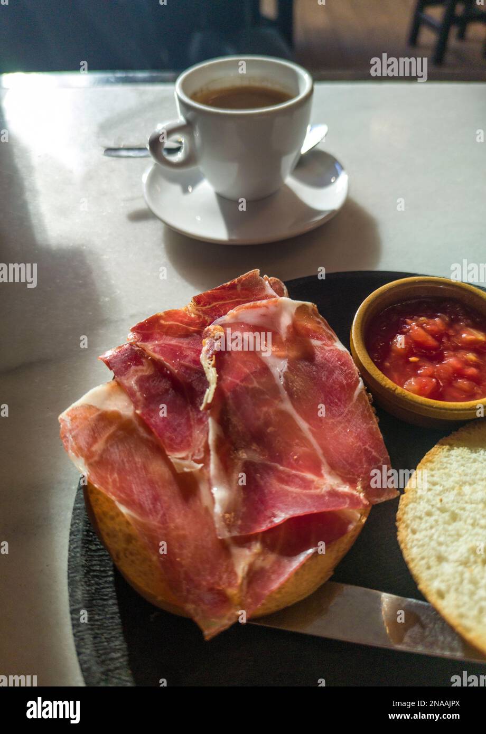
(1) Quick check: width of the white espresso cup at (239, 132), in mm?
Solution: 82mm
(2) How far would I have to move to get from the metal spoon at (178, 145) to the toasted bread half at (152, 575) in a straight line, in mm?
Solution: 310mm
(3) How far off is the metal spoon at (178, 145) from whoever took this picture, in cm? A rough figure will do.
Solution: 51cm
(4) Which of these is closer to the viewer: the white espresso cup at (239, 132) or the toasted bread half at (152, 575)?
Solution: The toasted bread half
